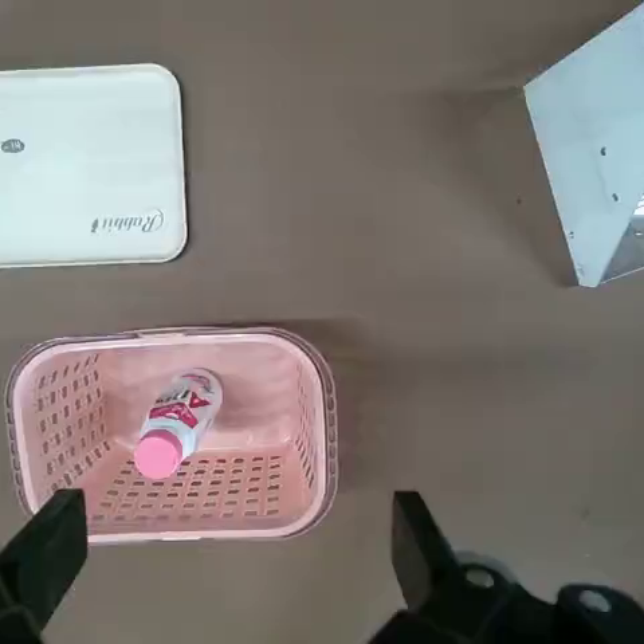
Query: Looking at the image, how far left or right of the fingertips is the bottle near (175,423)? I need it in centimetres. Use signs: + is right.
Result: -8.2
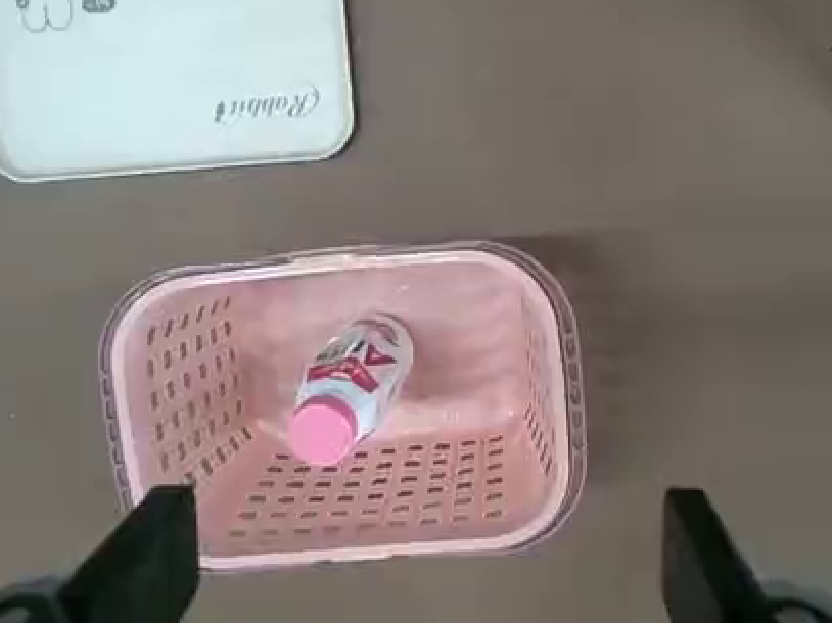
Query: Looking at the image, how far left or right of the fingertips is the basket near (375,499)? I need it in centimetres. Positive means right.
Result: -7.3
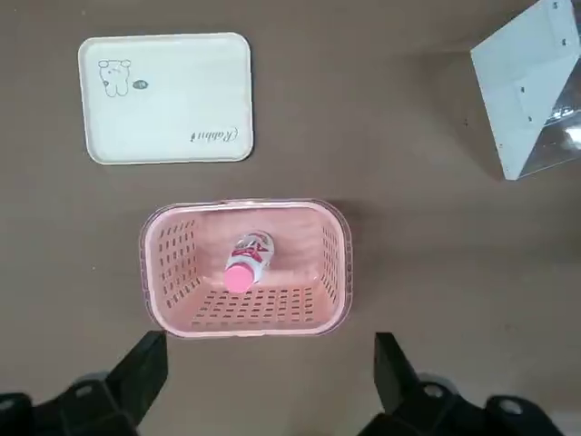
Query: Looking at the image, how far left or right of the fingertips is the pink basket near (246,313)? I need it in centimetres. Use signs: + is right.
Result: -7.3
